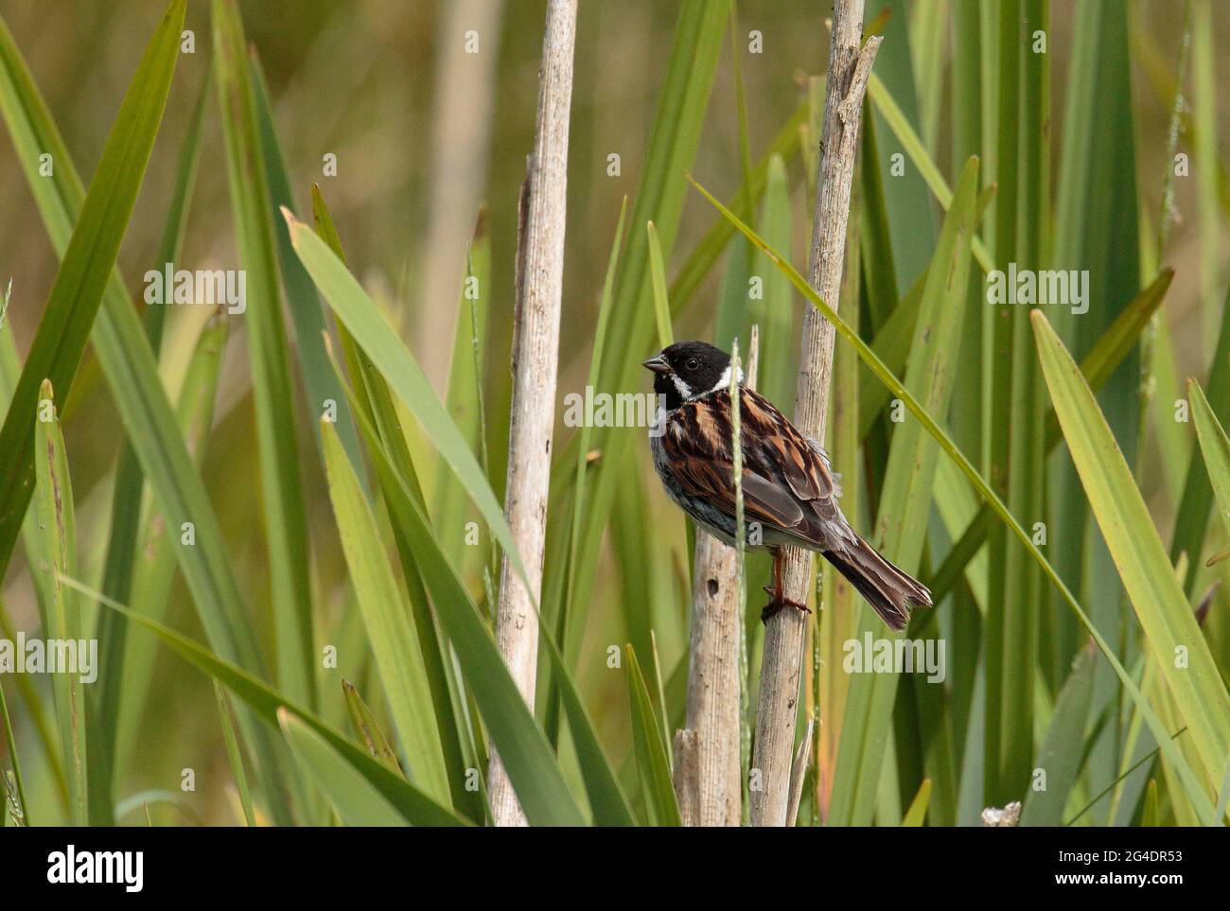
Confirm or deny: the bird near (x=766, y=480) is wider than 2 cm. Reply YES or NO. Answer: YES
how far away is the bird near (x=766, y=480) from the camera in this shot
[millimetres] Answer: 648 mm
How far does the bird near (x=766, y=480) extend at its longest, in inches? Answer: 5.4 in
